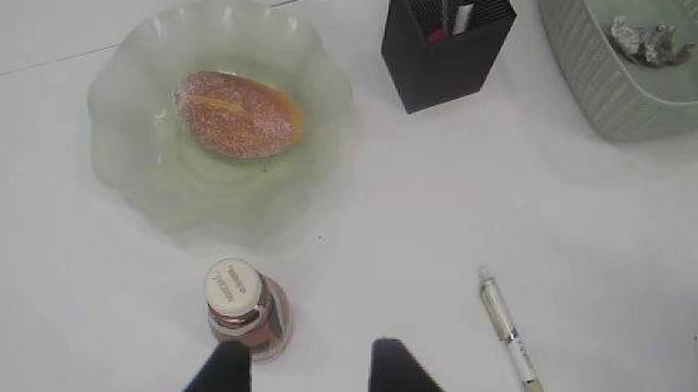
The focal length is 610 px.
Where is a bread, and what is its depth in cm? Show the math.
Location: (242, 118)
Edge pixels: (175, 101), (301, 133)
Apparent size = √((301 - 175)² + (133 - 101)²) = 130 px
Real size ≈ 11.0 cm
Depth = focal length · real size / apparent size = 610 · 11.0 / 130 = 51.6 cm
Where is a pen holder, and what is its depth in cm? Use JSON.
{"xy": [442, 70], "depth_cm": 50.4}
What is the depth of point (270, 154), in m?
0.525
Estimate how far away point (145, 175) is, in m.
0.517
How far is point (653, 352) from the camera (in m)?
0.487
